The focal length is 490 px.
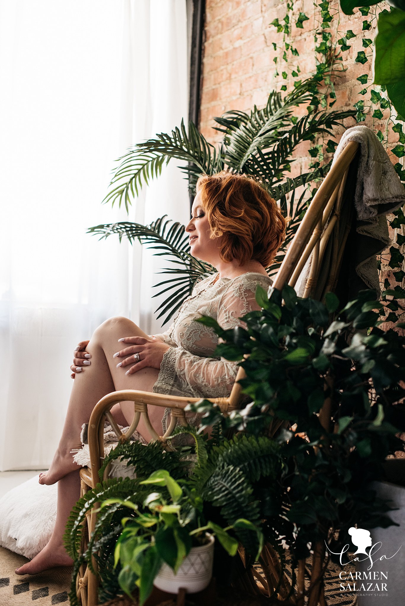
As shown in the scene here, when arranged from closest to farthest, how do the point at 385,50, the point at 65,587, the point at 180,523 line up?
the point at 180,523, the point at 385,50, the point at 65,587

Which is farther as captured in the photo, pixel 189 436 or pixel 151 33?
pixel 151 33

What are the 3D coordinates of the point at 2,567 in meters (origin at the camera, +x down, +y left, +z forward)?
(0.88, 0.67, 1.64)

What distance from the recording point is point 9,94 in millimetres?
2543

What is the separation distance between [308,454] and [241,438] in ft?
0.51

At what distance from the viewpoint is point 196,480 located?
36.4 inches

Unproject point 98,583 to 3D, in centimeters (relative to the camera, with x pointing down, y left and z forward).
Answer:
(65, 24, 113)

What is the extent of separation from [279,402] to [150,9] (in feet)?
9.34

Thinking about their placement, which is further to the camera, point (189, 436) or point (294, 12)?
point (294, 12)

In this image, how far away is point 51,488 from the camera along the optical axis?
79.4 inches

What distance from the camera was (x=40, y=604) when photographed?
4.65 ft

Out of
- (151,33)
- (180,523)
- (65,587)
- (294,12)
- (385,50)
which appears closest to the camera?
(180,523)

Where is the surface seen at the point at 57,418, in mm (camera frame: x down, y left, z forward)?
(634, 796, 2691)

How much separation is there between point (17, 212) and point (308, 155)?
5.00 feet

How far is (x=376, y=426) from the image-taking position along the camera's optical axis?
740 mm

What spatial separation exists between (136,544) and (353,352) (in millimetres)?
448

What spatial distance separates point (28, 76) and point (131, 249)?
1.06m

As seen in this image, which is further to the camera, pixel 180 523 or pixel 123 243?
pixel 123 243

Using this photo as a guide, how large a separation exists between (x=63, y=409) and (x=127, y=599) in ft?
6.56

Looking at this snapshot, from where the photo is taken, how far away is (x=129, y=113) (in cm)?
283

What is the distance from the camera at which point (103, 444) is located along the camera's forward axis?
125cm

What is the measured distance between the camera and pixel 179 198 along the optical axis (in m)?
3.01

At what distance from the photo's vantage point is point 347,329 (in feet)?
3.83
